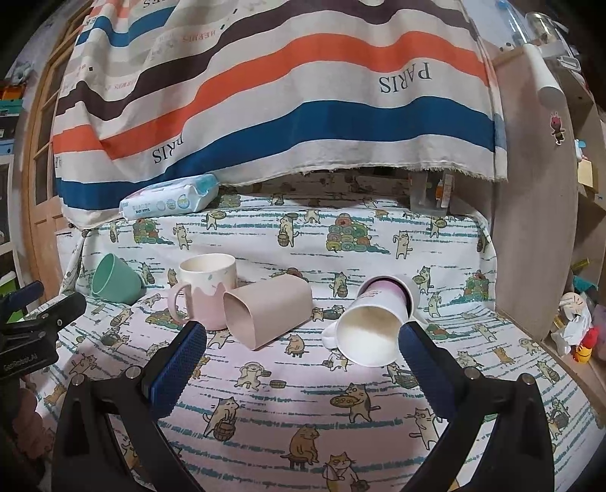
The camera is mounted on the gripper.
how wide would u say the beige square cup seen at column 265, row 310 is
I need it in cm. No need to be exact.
roughly 8 cm
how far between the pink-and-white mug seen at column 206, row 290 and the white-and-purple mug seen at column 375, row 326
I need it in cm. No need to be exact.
I get 21 cm.
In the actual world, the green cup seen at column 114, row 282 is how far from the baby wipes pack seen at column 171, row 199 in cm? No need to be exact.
They're about 19 cm apart.
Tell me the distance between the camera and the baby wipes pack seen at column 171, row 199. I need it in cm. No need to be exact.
About 37 cm from the camera.
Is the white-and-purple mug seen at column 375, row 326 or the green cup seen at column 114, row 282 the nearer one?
The nearer one is the white-and-purple mug.
